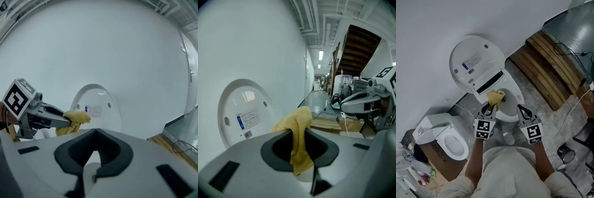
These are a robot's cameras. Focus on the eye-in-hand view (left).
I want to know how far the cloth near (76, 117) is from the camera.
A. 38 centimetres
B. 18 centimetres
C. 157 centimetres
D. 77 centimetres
B.
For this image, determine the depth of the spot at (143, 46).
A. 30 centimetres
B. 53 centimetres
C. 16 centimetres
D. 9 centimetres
B.
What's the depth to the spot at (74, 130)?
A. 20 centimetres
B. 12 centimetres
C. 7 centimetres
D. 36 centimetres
A.
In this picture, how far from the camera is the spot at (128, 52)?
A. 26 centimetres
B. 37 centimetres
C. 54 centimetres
C.
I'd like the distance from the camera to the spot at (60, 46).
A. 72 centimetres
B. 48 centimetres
B.
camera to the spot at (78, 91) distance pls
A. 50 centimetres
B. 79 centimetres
A.
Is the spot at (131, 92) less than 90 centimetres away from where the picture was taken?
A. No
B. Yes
B.
